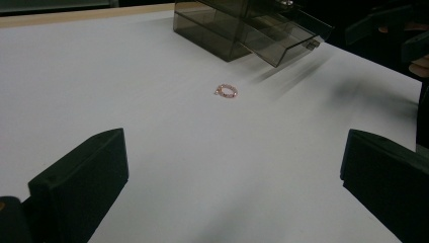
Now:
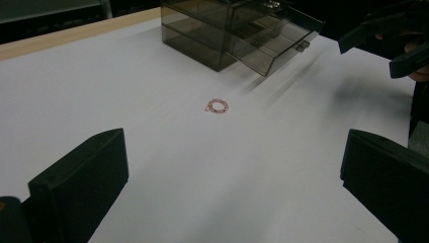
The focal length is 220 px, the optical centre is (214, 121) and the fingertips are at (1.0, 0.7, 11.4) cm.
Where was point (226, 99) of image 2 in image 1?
[235, 86]
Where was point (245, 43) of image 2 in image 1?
[258, 33]
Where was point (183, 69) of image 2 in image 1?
[192, 56]
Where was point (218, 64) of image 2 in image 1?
[228, 54]
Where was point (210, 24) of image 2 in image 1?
[225, 12]
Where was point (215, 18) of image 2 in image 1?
[229, 7]
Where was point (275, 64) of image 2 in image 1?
[287, 56]
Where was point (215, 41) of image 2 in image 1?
[227, 30]
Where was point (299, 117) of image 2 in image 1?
[307, 110]
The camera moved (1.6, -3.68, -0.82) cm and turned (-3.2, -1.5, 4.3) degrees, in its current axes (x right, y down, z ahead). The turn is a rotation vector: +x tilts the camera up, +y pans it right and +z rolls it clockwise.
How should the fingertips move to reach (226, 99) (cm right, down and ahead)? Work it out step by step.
Same point in image 1: (235, 86)
Lens distortion: small
Corrected for the turn = (235, 86) rotated by (3.2, 1.5, -4.3) degrees = (238, 71)
Parallax in y = 71 - 99 = -28 px
Pixels from centre = 71 - 121 = -50 px
Depth = (focal length * move down - pixels from centre * move ahead) / parallax = (220 * (-3.68) - (-50) * (-0.82)) / (-28) = (-809.6 - 41) / (-28) = -850.6 / (-28) = 30.4 cm
Right of the camera = (x - centre x) * depth / focal length = (226 - 214) * 30.4 / 220 = 1.7 cm
Down from the camera = (y - centre y) * depth / focal length = (99 - 121) * 30.4 / 220 = -3.0 cm
Offset = (right, down, depth) - fingertips = (1.7, -3.0, 30.4) - (1.0, 0.7, 11.4) = (0.7, -3.7, 19.0) cm
Between the fingers? no
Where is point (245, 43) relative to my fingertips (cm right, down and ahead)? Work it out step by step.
Same point in image 1: (258, 33)
Lens distortion: small
Corrected for the turn = (258, 33) rotated by (3.2, 1.5, -4.3) degrees = (258, 14)
Parallax in y = 14 - 43 = -29 px
Pixels from centre = 14 - 121 = -107 px
Depth = (focal length * move down - pixels from centre * move ahead) / parallax = (220 * (-3.68) - (-107) * (-0.82)) / (-29) = (-809.6 - 87.74) / (-29) = -897.34 / (-29) = 30.9 cm
Right of the camera = (x - centre x) * depth / focal length = (245 - 214) * 30.9 / 220 = 4.4 cm
Down from the camera = (y - centre y) * depth / focal length = (43 - 121) * 30.9 / 220 = -11.0 cm
Offset = (right, down, depth) - fingertips = (4.4, -11.0, 30.9) - (1.0, 0.7, 11.4) = (3.4, -11.7, 19.5) cm
Between the fingers? no
